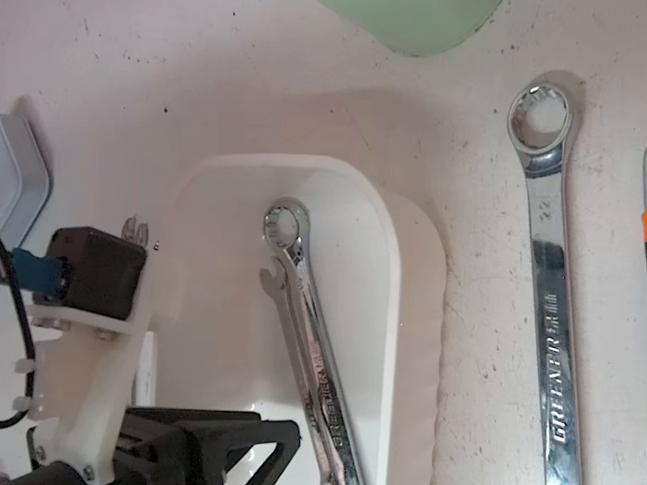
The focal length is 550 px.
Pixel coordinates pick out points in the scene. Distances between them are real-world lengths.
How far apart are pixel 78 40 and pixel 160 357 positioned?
31.7 centimetres

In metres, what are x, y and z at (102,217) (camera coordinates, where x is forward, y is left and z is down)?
(0.507, 0.171, -0.017)

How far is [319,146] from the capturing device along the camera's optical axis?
35.0 cm

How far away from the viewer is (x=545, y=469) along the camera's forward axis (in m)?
0.240

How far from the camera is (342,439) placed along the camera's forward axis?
1.058 feet

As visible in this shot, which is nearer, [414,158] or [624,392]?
[624,392]

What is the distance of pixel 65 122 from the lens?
55.3 centimetres

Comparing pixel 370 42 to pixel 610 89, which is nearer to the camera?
pixel 610 89

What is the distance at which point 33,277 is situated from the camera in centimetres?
26.9

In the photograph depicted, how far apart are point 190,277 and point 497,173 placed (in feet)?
0.639

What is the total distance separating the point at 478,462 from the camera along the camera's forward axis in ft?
0.878

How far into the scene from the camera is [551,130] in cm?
24.7

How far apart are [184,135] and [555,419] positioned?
32.4 centimetres

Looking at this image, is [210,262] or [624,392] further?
[210,262]

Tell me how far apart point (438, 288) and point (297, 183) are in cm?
11.4

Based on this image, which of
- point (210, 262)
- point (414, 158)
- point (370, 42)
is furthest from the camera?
point (210, 262)

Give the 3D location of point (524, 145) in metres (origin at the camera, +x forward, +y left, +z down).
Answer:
(0.251, -0.097, -0.044)

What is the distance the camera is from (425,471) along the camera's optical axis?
0.908ft

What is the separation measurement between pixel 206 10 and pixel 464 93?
0.224 meters

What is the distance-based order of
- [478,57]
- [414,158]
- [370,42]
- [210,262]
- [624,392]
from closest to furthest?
[624,392] → [478,57] → [414,158] → [370,42] → [210,262]

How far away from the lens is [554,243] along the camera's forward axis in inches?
9.52

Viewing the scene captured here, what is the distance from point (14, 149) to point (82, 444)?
376 millimetres

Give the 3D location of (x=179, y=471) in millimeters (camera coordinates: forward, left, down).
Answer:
(248, 57, 91)
